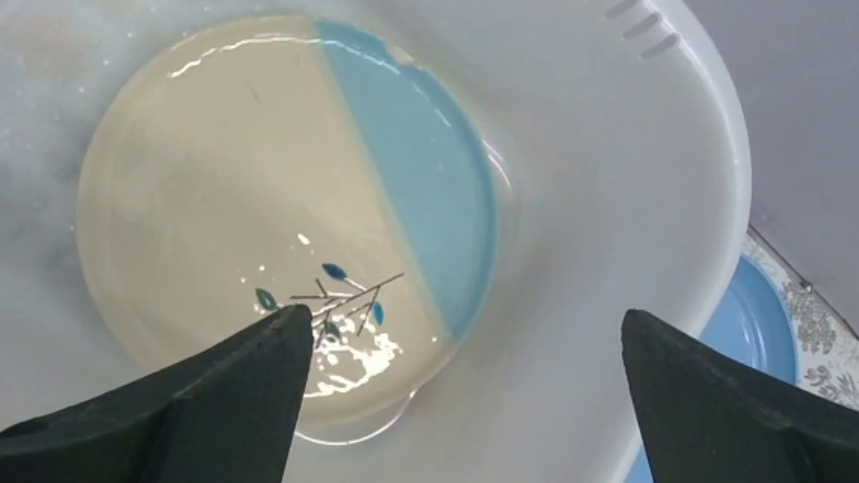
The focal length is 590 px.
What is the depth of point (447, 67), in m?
0.345
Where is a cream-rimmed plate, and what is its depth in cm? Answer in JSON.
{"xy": [277, 163], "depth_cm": 31.1}
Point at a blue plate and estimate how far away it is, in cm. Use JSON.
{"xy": [749, 328], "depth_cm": 41.1}
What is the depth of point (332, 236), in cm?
32.3
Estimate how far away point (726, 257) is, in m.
0.253
